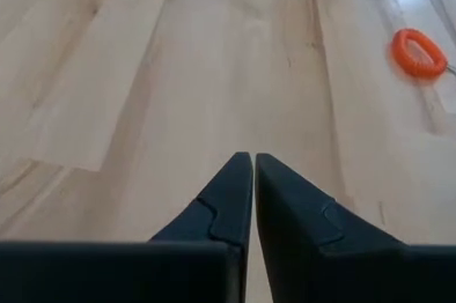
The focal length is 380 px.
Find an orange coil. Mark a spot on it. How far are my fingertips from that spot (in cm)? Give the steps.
Where the fingertips would meet: at (259, 166), depth ≈ 10.9 cm
Orange coil: at (423, 69), depth ≈ 30.8 cm
Ahead = object depth − fingertip depth = 30.8 − 10.9 = 19.9 cm
Right of the fingertips ≈ 15.5 cm
Down from the fingertips ≈ -4.6 cm
Distance = √(ahead² + right² + down²) = √(19.9² + 15.5² + (-4.6)²) = 25.6 cm
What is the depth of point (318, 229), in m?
0.063
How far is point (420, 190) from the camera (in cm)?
23.0
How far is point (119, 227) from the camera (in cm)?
18.1
